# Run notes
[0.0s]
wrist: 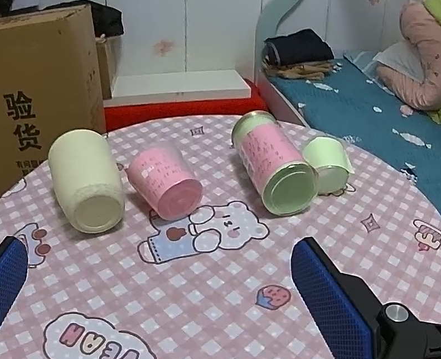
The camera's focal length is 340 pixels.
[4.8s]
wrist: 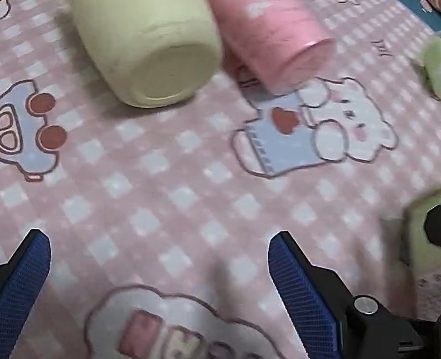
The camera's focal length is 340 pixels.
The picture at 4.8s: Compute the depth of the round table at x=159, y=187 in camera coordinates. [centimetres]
17 cm
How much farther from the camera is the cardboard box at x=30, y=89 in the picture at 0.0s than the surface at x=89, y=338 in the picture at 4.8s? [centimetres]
81 cm
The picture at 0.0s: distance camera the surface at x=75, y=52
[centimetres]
93 cm
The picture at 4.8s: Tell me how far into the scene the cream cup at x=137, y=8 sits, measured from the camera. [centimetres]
14 cm
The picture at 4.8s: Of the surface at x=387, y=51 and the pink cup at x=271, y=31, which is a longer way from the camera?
the surface at x=387, y=51
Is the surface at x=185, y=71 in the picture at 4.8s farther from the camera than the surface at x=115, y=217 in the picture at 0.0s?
no
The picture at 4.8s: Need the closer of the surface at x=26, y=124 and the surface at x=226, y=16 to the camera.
the surface at x=26, y=124
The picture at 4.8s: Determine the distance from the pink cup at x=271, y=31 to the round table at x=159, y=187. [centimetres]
11 cm
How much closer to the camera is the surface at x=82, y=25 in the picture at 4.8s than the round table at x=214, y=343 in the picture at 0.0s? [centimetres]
10 cm
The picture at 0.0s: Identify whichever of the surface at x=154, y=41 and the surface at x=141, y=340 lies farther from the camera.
the surface at x=154, y=41
